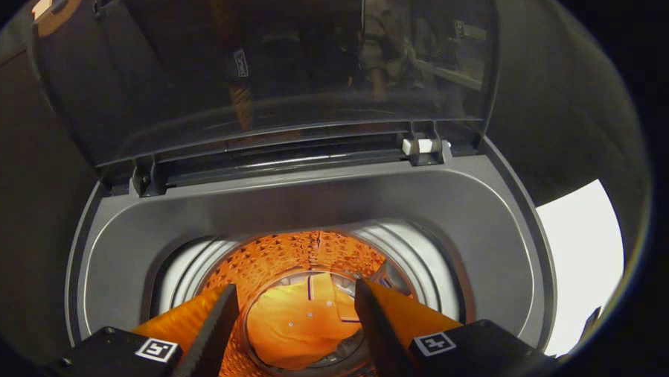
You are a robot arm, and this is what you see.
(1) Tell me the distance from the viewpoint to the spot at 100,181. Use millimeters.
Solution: Looks like 157 millimeters.
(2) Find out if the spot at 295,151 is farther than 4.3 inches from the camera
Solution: Yep
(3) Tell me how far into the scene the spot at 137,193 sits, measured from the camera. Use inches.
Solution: The depth is 6 inches.
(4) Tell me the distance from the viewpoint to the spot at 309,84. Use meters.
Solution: Somewhere near 0.16 meters.
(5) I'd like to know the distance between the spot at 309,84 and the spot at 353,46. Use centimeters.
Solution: Somewhere around 5 centimeters.
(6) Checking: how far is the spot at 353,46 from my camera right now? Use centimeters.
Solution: I'd estimate 14 centimeters.
